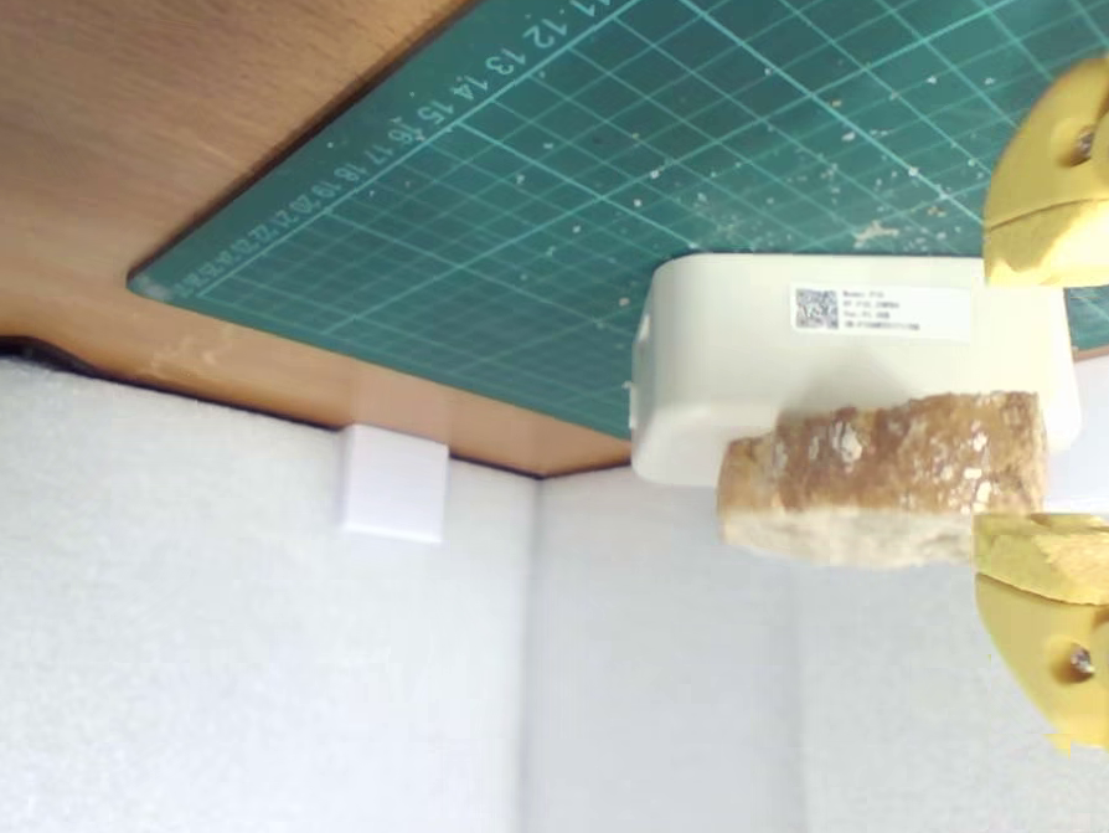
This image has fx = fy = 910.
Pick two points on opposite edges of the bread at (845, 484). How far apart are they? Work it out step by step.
Real span ≈ 10.5 cm
Opposite edges: (719, 492), (1043, 473)
Apparent span = √((1043 − 719)² + (492 − 473)²) = 325 px
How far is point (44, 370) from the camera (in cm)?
47.9
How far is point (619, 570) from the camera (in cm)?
60.6
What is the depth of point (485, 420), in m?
0.548
